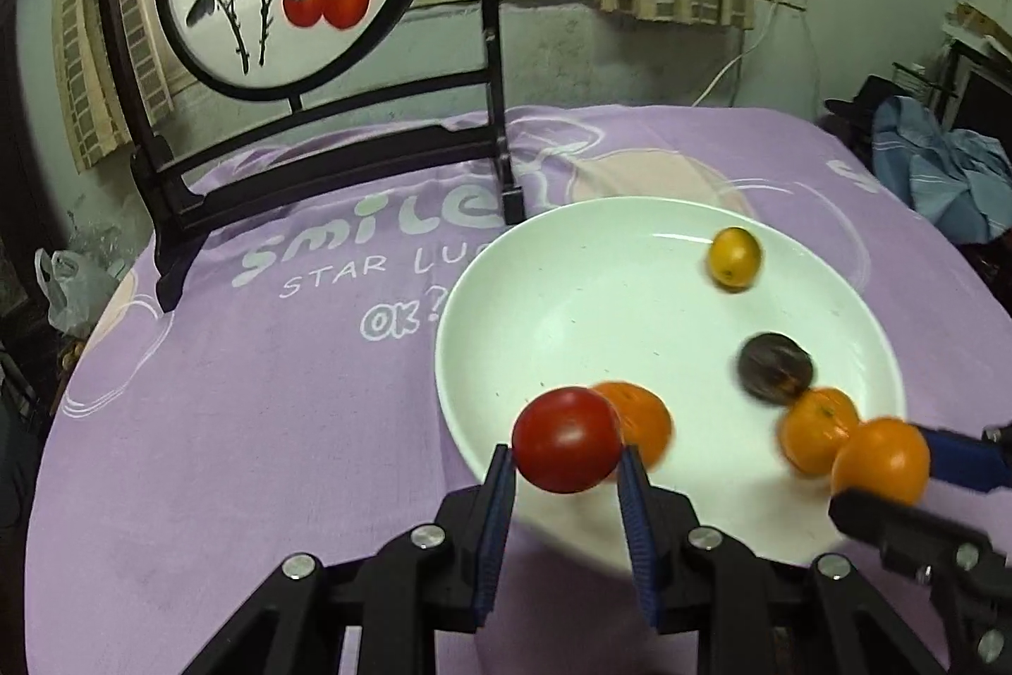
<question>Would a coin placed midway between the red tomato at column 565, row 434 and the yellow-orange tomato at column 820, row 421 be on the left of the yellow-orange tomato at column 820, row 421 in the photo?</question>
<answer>yes</answer>
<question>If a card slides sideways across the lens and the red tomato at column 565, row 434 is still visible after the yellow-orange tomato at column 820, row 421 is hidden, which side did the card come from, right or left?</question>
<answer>right</answer>
